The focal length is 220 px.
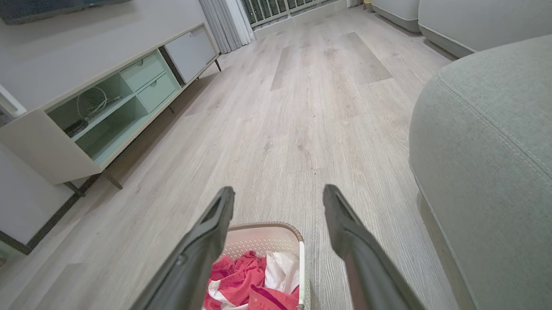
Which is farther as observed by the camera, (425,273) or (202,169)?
(202,169)

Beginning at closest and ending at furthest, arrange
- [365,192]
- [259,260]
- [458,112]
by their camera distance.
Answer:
[458,112]
[259,260]
[365,192]

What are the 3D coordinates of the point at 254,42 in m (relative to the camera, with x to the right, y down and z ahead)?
(-0.358, -1.883, 3.781)

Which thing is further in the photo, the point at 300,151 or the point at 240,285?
the point at 300,151

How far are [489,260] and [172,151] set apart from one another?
1496mm

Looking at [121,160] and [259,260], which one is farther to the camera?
[121,160]

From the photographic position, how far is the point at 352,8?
3197 mm

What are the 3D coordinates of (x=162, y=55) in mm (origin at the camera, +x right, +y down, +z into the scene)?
(-884, -774, 1757)

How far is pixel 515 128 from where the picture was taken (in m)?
0.254

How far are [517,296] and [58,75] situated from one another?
210.2cm

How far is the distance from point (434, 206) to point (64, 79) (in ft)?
6.618

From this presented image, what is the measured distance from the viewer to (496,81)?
316 millimetres

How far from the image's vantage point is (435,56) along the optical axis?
1.241 meters

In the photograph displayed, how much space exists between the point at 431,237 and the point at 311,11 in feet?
12.987

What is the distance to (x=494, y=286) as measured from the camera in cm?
26.3

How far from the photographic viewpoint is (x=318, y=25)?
3.099 metres

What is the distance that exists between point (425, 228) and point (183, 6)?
3.621 metres

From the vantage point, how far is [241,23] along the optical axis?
3.666m

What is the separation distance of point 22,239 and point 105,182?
0.468 meters

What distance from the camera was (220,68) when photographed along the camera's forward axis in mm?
2840

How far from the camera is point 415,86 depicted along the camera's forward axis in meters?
1.059

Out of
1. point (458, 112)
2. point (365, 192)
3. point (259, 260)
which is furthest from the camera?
point (365, 192)

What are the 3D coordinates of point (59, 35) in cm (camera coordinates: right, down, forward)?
(-141.6, -78.8, 142.1)
